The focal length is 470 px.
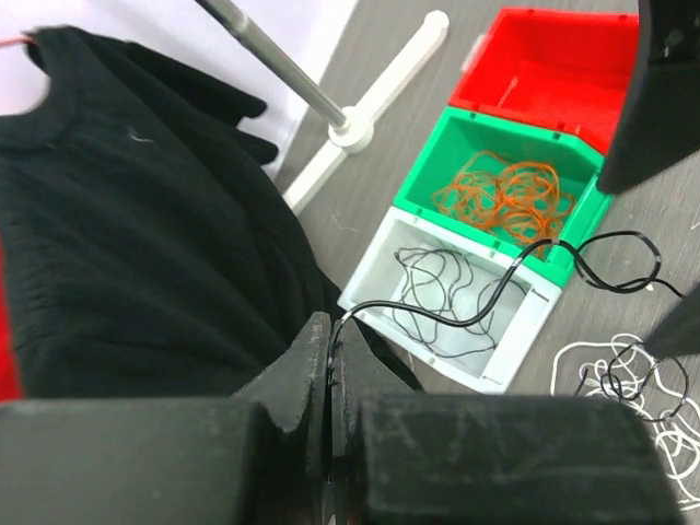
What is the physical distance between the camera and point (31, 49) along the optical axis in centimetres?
36.8

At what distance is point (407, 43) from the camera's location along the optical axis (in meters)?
0.663

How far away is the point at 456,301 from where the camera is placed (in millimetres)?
515

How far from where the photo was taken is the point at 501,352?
1.443ft

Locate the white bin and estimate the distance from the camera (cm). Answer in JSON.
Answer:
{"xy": [502, 372], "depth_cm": 44.0}

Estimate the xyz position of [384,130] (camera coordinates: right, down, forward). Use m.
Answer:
(0.046, -0.178, 0.640)

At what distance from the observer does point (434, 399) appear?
1.37 inches

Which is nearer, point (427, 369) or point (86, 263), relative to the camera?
point (86, 263)

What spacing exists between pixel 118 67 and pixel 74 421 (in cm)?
48.7

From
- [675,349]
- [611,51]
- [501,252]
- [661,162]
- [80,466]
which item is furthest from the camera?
[611,51]

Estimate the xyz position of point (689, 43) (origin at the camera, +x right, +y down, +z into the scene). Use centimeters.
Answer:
(12.8, -8.3, 18.1)

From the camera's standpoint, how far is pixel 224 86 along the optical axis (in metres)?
0.547

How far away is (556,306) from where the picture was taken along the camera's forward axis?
46.7 centimetres

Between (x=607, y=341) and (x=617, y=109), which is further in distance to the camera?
(x=617, y=109)

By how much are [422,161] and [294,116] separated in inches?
12.38

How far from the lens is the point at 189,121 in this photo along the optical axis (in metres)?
0.498

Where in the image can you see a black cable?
(486, 305)

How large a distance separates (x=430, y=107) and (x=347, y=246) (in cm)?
20.8

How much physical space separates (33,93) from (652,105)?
0.542 metres
